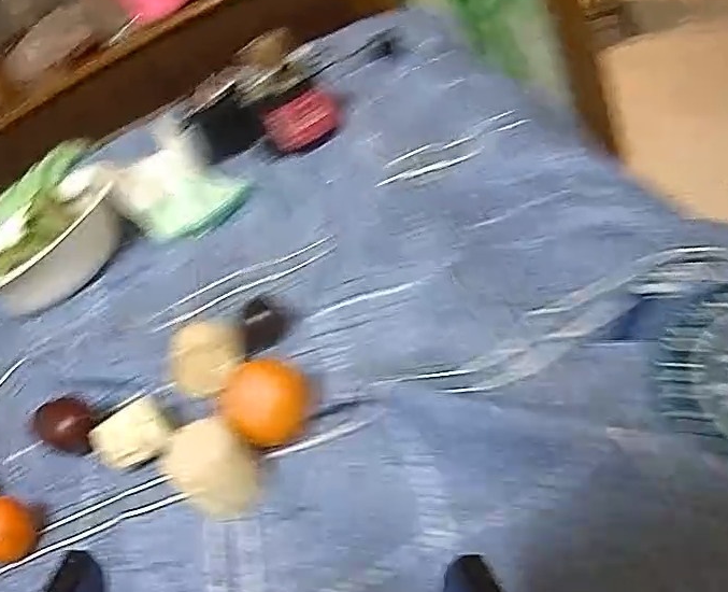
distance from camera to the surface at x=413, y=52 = 53.7 centimetres
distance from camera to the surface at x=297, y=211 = 41.9 centimetres
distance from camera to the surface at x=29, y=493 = 30.7 centimetres
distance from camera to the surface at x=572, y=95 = 96.0 centimetres
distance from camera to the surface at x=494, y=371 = 24.8 centimetres
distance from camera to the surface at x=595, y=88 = 90.7 centimetres
